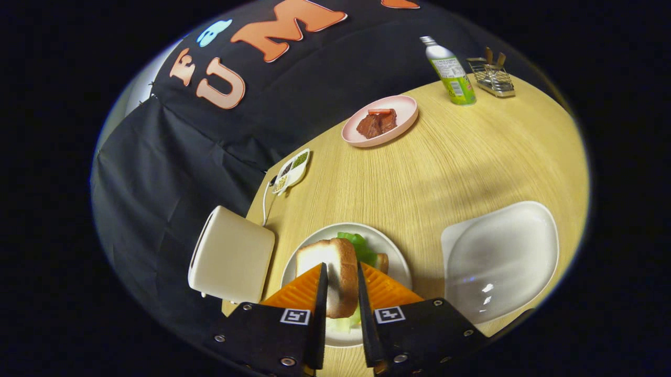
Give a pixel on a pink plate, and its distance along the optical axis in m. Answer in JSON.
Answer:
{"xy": [401, 107], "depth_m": 0.356}

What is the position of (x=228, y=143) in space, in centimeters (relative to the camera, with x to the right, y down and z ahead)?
(-69.5, -36.6, 85.9)

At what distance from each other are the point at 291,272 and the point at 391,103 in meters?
0.498

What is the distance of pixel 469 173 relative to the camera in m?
0.181

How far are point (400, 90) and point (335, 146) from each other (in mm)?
335

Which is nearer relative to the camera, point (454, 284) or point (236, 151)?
point (454, 284)

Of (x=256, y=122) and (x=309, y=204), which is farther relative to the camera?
(x=256, y=122)

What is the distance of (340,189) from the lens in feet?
1.122

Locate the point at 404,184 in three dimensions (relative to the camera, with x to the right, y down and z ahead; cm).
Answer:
(9.6, -1.8, 24.7)

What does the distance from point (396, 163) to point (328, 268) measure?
228 millimetres

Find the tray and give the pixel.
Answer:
(500,256)

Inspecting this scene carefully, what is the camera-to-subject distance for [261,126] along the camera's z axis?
2.412ft

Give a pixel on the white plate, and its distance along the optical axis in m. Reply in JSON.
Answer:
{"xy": [398, 262], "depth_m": 0.164}

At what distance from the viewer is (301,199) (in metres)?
0.420

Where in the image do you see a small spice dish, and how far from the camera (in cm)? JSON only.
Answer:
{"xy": [292, 170], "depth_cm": 53.3}

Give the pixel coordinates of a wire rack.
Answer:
[493,78]

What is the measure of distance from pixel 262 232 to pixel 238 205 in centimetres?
78.3

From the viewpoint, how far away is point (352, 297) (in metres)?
0.110

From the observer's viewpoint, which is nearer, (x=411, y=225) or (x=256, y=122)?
(x=411, y=225)

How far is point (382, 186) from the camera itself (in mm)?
273

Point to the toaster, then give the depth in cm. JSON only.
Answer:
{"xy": [233, 259], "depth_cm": 26.7}

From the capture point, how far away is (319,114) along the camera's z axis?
63.5 centimetres

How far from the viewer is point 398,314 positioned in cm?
6.0
